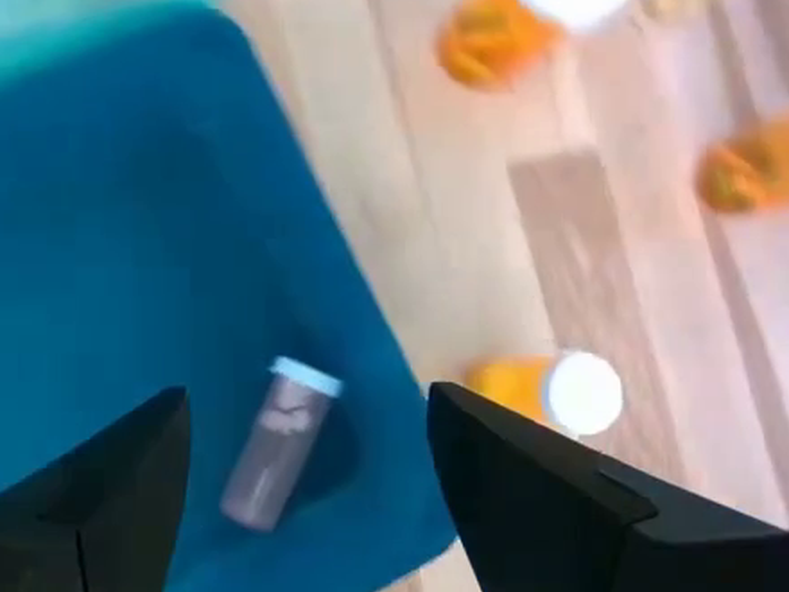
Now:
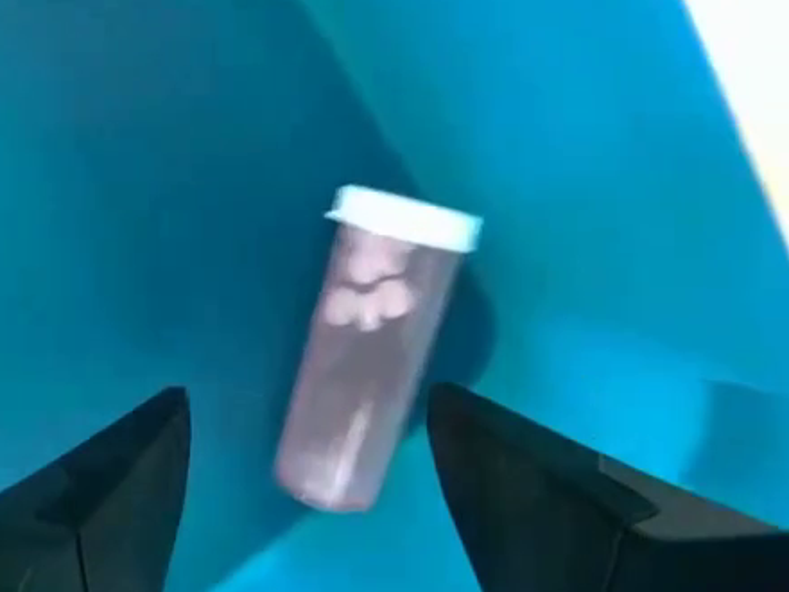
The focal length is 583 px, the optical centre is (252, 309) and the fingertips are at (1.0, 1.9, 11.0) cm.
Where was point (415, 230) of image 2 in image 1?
[312, 382]
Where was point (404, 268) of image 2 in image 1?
[306, 403]
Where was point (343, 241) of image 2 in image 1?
[276, 384]
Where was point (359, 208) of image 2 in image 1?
[285, 367]
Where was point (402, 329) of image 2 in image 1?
[301, 436]
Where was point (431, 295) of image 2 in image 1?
[314, 422]
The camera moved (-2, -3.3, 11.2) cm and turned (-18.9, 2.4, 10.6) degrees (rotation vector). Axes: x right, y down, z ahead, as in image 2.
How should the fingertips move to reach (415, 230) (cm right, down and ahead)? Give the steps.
Match in image 1: (312, 382)
Lens distortion: small
Without the rotation = (312, 382) rotated by (18.9, -2.4, -10.6) degrees = (283, 178)
Parallax in x = 283 - 415 = -132 px
Pixels from centre = 283 - 252 = 31 px
Depth = (focal length · move right - pixels from centre · move ahead) / parallax = (583 · (-2) - 31 · 11.2) / (-132) = (-1166 - 347.2) / (-132) = -1513.2 / (-132) = 11.5 cm
Right of the camera = (x - centre x) · depth / focal length = (415 - 252) · 11.5 / 583 = 3.2 cm
Down from the camera = (y - centre y) · depth / focal length = (230 - 309) · 11.5 / 583 = -1.6 cm
From the fingertips = (right, down, depth) - fingertips = (3.2, -1.6, 11.5) - (1.0, 1.9, 11.0) = (2.2, -3.5, 0.5) cm
Between the fingers? no
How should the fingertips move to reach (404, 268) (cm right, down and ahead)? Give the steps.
Match in image 1: (306, 403)
Lens distortion: small
Without the rotation = (306, 403) rotated by (18.9, -2.4, -10.6) degrees = (280, 201)
Parallax in x = 280 - 404 = -124 px
Pixels from centre = 280 - 252 = 28 px
Depth = (focal length · move right - pixels from centre · move ahead) / parallax = (583 · (-2) - 28 · 11.2) / (-124) = (-1166 - 313.6) / (-124) = -1479.6 / (-124) = 11.9 cm
Right of the camera = (x - centre x) · depth / focal length = (404 - 252) · 11.9 / 583 = 3.1 cm
Down from the camera = (y - centre y) · depth / focal length = (268 - 309) · 11.9 / 583 = -0.8 cm
From the fingertips = (right, down, depth) - fingertips = (3.1, -0.8, 11.9) - (1.0, 1.9, 11.0) = (2.1, -2.7, 0.9) cm
Between the fingers? no
